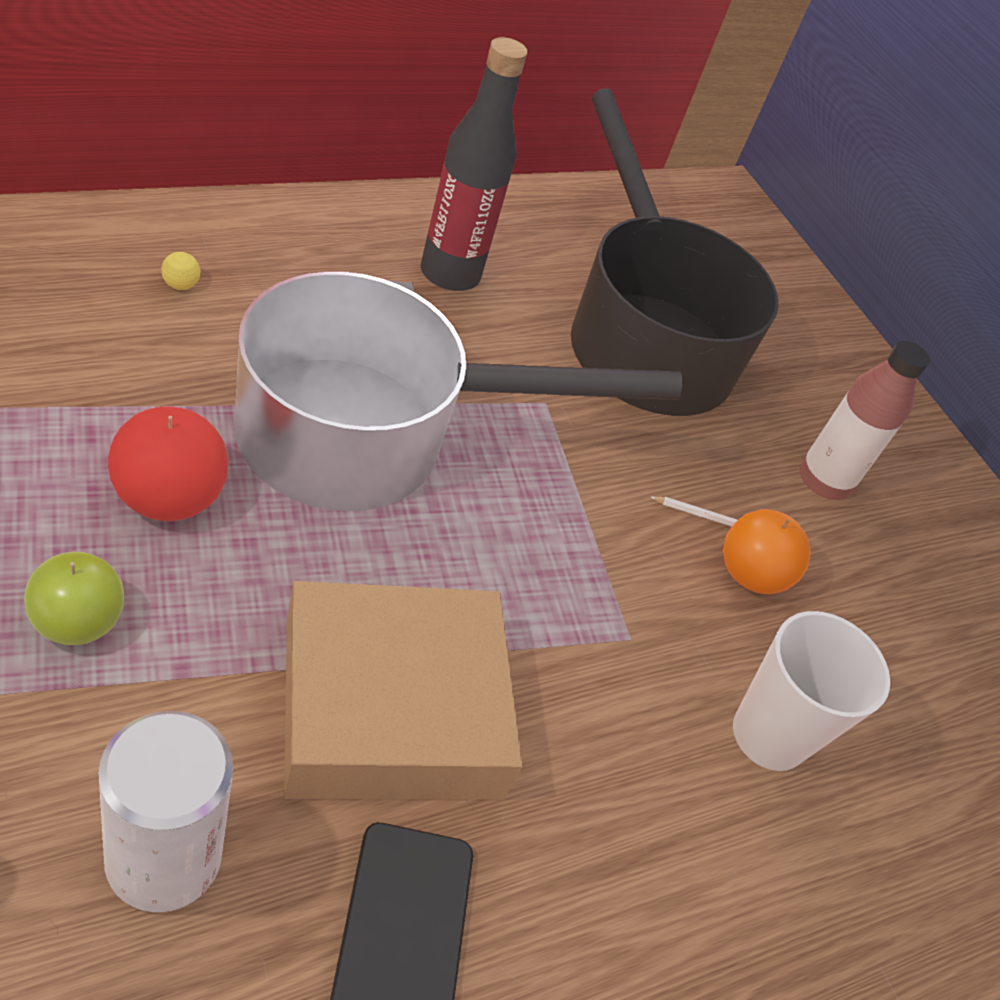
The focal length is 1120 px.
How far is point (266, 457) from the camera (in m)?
0.840
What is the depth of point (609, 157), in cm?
146.4
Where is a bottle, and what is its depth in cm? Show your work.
Position in the image: (864, 423)
Edge pixels: (814, 492), (919, 346)
Apparent size = √((919 - 814)² + (492 - 346)²) = 180 px
True size ≈ 16.0 cm
Depth = focal length · true size / apparent size = 1120 · 16.0 / 180 = 99.6 cm
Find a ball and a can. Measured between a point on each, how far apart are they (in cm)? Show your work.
Ball: at (180, 270), depth ≈ 95.1 cm
Can: at (164, 809), depth ≈ 55.9 cm
Difference across the image ≈ 36.3 cm
Depth difference = 95.1 - 55.9 = 39.2 cm
Straight-line distance = √(difference across the image² + depth difference²) = √(36.3² + 39.2²) = 53.4 cm
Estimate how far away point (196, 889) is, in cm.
63.7
